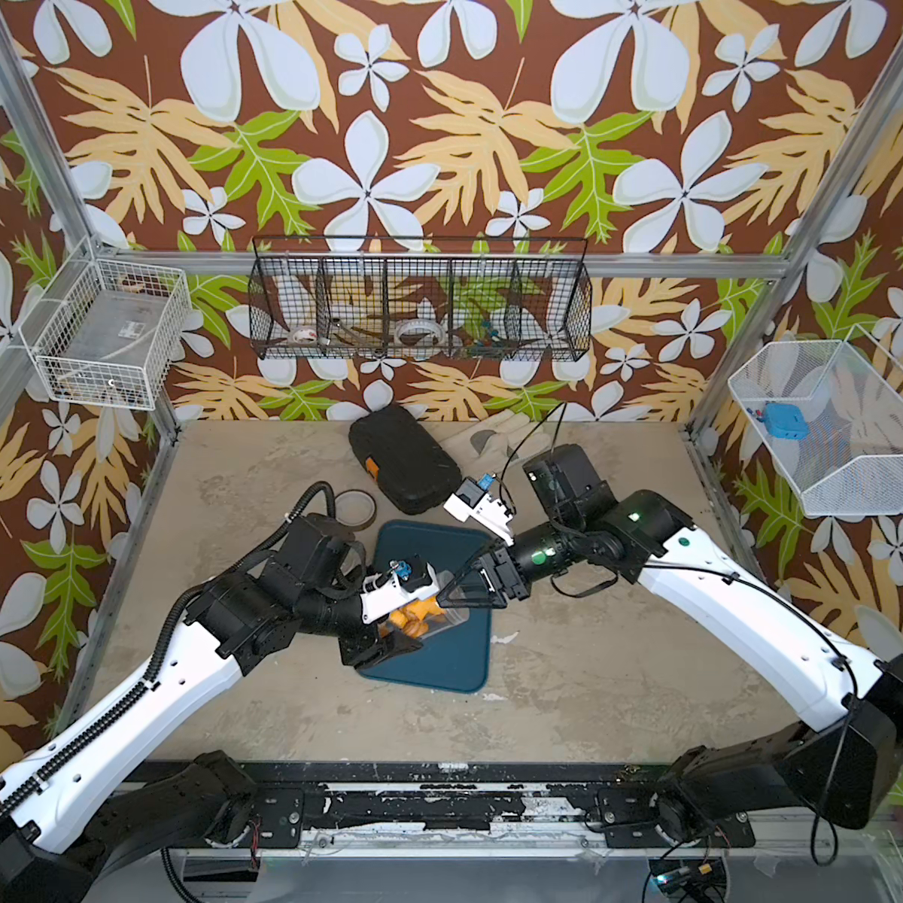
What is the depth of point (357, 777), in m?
0.808
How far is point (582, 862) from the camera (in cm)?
73.4
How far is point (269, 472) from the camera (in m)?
1.158
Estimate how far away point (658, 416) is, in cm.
126.5
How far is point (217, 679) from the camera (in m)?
0.472
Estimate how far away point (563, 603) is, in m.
0.966
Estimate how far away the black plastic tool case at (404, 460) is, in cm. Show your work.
Physical size: about 17.3 cm
Edges: (372, 485), (436, 434)
Size in pixels = sqrt((436 - 372)^2 + (485 - 434)^2) = 82 px
Focal length: about 550 px
Distance from the camera = focal length * physical size / size in pixels = 550 * 17.3 / 82 = 116.0 cm
